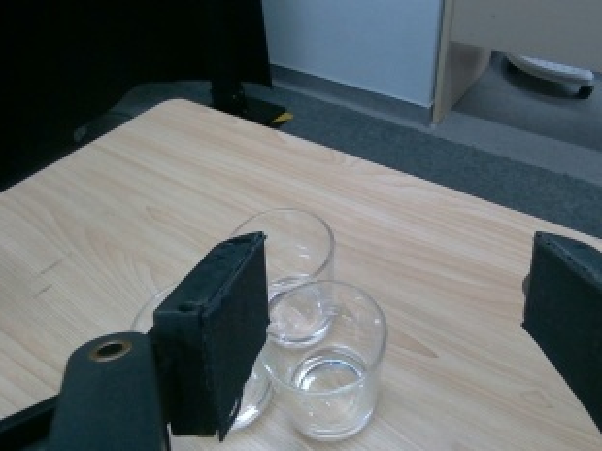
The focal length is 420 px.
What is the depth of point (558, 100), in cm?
172.4
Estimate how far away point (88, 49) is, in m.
1.236
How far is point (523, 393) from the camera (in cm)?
29.6
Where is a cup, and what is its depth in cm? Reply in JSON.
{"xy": [325, 374], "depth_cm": 30.3}
